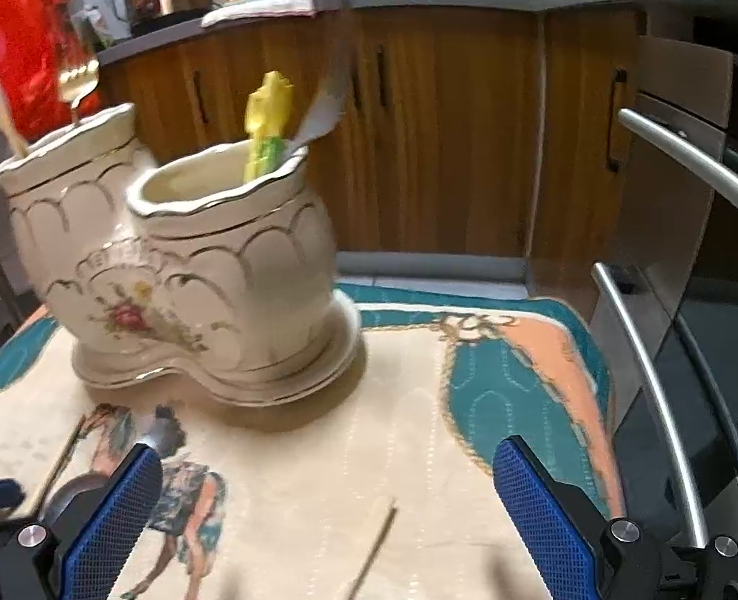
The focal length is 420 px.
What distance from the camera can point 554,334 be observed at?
0.804ft

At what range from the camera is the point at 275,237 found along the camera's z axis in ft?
0.52

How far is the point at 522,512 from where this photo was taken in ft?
0.30

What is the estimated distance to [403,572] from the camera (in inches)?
5.34

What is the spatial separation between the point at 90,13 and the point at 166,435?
127.9 centimetres

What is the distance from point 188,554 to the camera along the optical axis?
0.463ft

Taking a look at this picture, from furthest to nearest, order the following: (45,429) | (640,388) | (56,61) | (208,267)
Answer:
1. (56,61)
2. (640,388)
3. (45,429)
4. (208,267)

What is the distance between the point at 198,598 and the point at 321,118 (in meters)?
0.20

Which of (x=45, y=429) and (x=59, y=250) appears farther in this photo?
(x=45, y=429)

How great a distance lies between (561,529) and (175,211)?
151 mm

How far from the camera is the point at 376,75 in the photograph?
2.877 ft

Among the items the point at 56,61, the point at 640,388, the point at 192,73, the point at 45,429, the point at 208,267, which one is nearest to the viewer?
the point at 208,267

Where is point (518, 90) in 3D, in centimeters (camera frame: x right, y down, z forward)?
(35.7, -48.9, 85.0)

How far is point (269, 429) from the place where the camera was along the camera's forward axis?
196 millimetres

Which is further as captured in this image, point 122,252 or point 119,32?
point 119,32

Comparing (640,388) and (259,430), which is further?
(640,388)

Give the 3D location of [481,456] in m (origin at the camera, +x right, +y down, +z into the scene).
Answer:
(0.052, 0.070, 0.177)

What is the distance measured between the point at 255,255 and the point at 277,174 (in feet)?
0.10

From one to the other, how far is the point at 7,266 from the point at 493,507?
107.1cm

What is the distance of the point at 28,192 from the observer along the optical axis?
0.14 m

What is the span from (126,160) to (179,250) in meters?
0.07

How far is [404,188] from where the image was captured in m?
1.04

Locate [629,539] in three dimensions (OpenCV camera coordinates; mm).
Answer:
(55, 47, 63)
